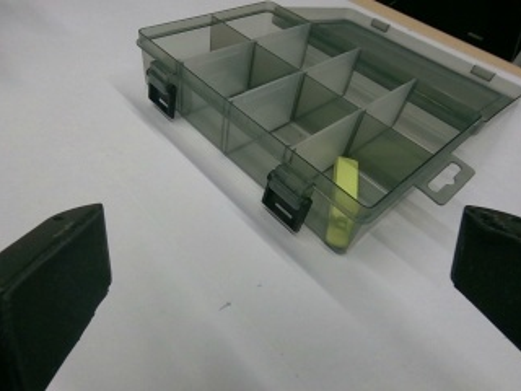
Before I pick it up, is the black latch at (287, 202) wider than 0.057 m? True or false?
false
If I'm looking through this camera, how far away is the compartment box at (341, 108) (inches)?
~8.6 in
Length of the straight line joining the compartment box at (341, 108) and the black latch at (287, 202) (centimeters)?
~7.7 cm
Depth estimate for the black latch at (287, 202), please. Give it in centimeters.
~18.3 cm
